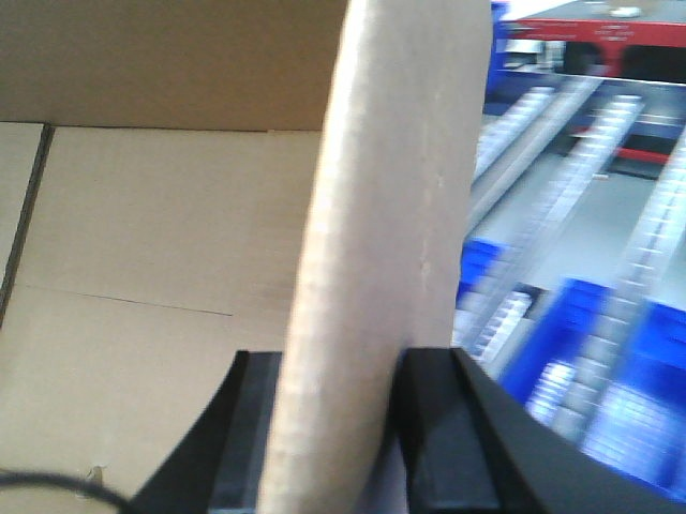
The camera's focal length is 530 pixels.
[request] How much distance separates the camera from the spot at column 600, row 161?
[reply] about 90.3cm
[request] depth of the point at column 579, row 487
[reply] about 6.4cm
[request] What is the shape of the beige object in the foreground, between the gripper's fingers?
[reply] It is long and narrow with rounded sides.
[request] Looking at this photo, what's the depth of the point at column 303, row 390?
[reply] about 7.2cm
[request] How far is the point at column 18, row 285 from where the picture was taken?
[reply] about 41.7cm
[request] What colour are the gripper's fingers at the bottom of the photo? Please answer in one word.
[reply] Black
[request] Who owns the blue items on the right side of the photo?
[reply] The photo does not show who owns them, so this cannot be determined.
